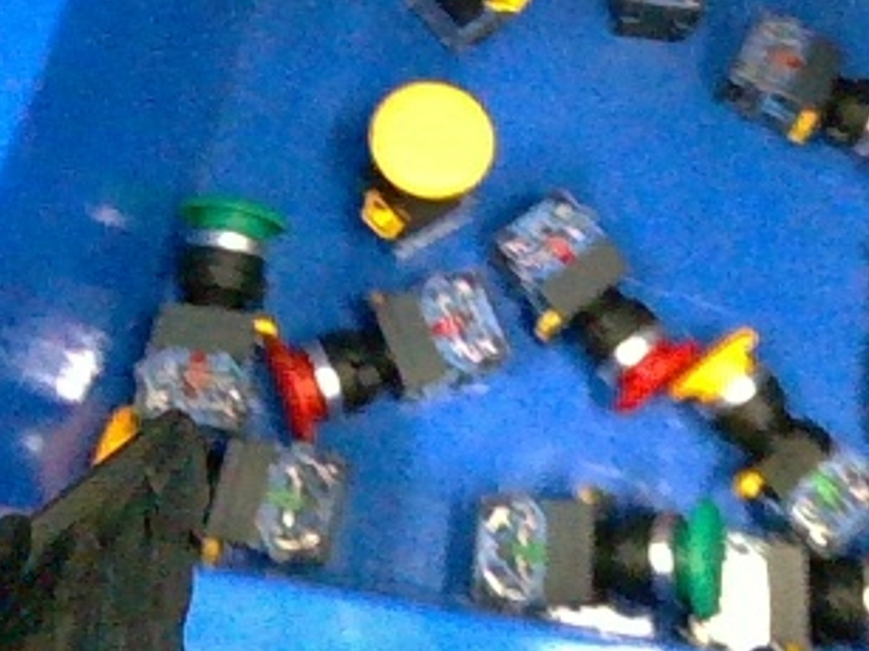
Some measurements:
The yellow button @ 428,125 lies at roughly 0.357 meters from the camera.
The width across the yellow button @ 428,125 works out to 0.039 meters.
